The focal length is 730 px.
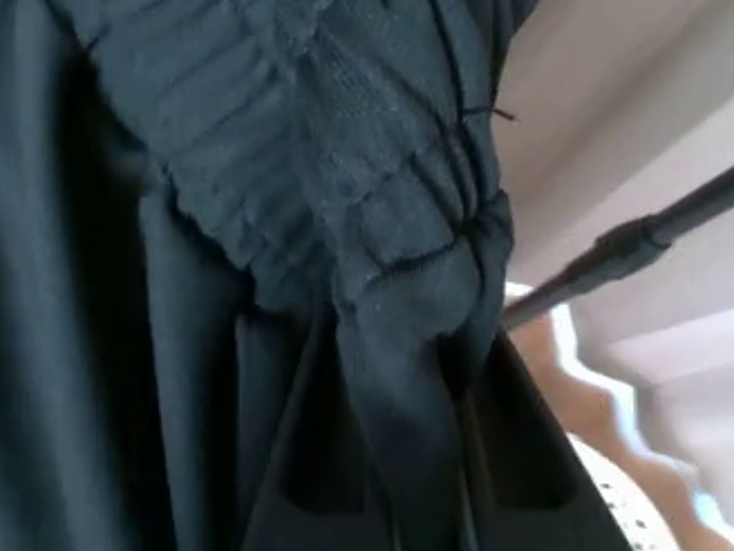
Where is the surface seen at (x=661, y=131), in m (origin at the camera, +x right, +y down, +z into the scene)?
(0.411, -0.200, 1.026)

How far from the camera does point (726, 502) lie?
4.589 feet

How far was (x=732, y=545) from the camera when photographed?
1.395 m

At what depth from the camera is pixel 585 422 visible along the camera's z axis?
138.4 centimetres

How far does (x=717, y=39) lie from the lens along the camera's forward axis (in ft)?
2.899

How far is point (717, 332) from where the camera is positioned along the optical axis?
1.176 metres

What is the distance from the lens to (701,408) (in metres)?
1.313

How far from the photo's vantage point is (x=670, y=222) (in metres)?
0.448

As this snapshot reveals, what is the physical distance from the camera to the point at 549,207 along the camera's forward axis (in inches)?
51.80

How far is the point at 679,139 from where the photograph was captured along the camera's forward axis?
3.323 ft
